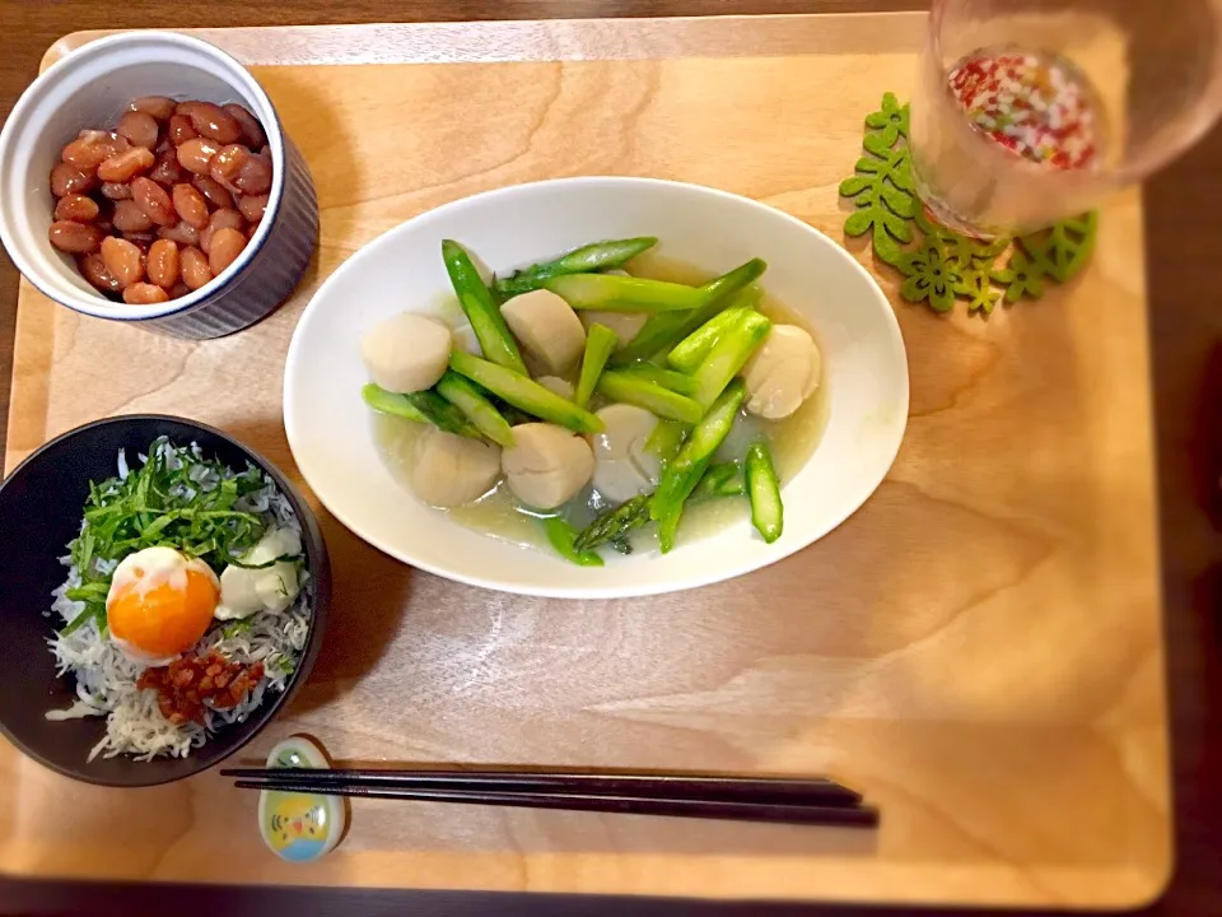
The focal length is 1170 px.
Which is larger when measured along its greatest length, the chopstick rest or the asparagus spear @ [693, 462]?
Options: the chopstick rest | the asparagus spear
the asparagus spear
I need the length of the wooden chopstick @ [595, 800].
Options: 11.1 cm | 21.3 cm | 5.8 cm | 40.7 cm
21.3 cm
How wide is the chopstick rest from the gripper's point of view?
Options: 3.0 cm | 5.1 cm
3.0 cm
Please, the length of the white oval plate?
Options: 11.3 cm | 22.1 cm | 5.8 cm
22.1 cm
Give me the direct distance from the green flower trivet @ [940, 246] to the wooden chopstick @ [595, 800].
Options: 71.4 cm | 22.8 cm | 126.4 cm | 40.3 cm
22.8 cm
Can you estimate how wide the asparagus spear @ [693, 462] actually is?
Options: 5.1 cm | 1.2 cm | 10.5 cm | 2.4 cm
1.2 cm
